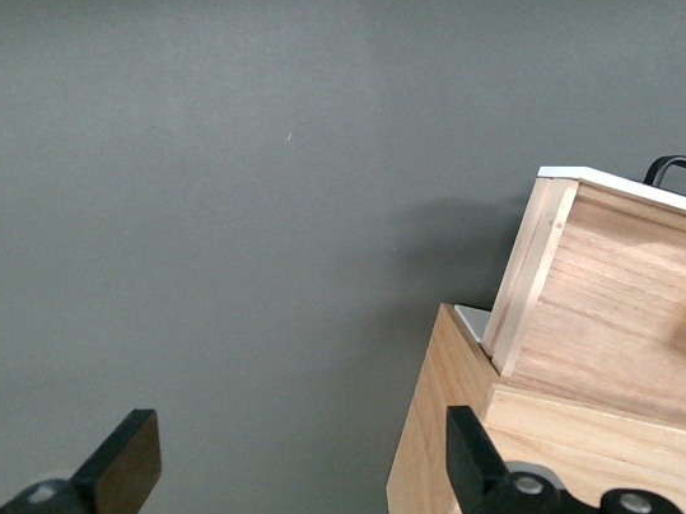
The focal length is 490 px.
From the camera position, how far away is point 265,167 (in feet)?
1.764

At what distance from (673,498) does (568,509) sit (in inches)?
14.96

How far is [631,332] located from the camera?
456mm

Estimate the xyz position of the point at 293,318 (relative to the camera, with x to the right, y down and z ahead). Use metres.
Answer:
(-0.058, 0.072, 0.579)

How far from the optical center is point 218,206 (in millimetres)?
548

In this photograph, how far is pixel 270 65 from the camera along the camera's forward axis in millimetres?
513

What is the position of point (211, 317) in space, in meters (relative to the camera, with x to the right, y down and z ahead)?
(-0.155, 0.071, 0.579)

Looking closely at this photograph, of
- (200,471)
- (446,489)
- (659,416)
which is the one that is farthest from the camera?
(200,471)

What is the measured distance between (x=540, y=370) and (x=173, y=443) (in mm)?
447

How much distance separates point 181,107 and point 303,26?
0.155 meters

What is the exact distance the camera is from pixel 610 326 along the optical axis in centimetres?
45.5

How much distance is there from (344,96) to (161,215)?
0.795ft

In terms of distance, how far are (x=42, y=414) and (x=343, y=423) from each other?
37.8 cm

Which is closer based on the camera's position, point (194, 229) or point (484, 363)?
point (484, 363)

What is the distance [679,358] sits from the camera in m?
0.460

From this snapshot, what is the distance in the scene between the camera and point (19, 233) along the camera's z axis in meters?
0.556

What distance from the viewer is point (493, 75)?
20.28 inches

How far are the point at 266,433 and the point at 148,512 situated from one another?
0.661ft

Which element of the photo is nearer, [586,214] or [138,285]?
[586,214]

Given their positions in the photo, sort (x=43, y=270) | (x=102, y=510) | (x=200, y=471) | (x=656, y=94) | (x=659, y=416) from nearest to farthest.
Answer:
1. (x=102, y=510)
2. (x=659, y=416)
3. (x=656, y=94)
4. (x=43, y=270)
5. (x=200, y=471)

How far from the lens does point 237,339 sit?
585 mm

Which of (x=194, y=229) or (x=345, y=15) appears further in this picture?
(x=194, y=229)

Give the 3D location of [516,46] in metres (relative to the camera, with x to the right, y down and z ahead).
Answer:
(0.179, -0.218, 0.508)
